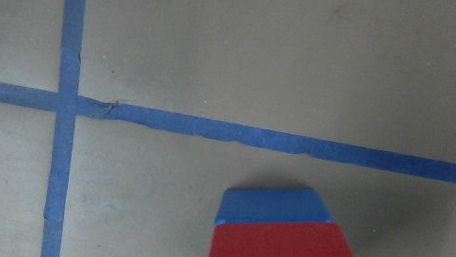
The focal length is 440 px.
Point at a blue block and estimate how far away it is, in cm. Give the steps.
Pixel: (243, 205)
Opposite edges: (219, 207), (323, 204)
Span in the image = sqrt((323 - 219)**2 + (207 - 204)**2) = 104 px
Physical span ~ 4.7 cm
Distance = focal length * physical span / span in the image = 440 * 4.7 / 104 = 19.9 cm
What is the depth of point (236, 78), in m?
0.215
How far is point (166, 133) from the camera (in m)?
0.221
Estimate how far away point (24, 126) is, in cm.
22.2
